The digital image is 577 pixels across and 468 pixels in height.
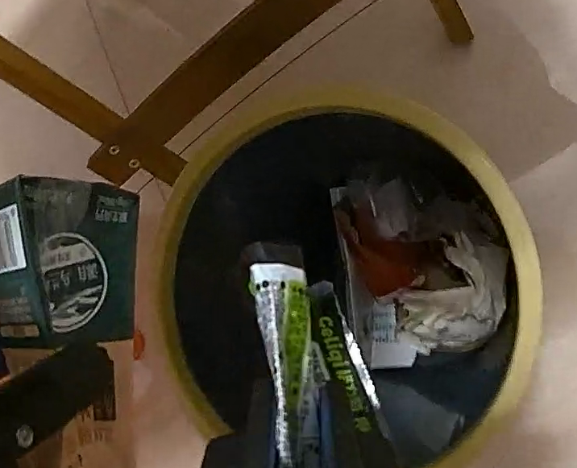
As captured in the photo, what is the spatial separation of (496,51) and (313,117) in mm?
265

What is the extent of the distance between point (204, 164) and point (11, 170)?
71.7 cm

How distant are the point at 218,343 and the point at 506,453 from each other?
1.005 ft

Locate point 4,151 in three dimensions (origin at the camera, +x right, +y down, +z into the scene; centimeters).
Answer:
(-54.4, -16.7, 82.9)

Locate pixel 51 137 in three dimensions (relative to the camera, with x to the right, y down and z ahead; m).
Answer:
(-0.400, -0.168, 0.757)

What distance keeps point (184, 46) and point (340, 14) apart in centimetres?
23.2

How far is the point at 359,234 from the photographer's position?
14.76 inches

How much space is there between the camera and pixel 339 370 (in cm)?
12.1

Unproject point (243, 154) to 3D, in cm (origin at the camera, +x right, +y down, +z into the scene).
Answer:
(-2.7, -4.8, 29.1)

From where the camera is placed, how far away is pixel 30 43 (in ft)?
2.619

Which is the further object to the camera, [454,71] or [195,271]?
[454,71]

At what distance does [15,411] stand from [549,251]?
0.426 metres

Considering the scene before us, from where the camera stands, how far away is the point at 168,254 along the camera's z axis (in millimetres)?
288

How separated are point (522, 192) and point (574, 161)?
59 millimetres

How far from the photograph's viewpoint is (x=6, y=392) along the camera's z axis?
0.401 feet

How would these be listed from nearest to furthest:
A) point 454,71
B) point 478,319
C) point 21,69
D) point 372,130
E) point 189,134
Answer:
1. point 372,130
2. point 478,319
3. point 21,69
4. point 454,71
5. point 189,134

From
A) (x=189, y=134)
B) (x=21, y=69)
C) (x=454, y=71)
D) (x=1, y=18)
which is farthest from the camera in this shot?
(x=1, y=18)

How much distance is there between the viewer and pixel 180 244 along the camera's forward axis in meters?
0.299

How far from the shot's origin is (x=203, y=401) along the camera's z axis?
0.943 feet

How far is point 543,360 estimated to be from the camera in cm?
40.2

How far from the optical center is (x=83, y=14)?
0.729 m

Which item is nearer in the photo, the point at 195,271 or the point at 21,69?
the point at 195,271

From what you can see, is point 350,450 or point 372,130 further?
point 372,130
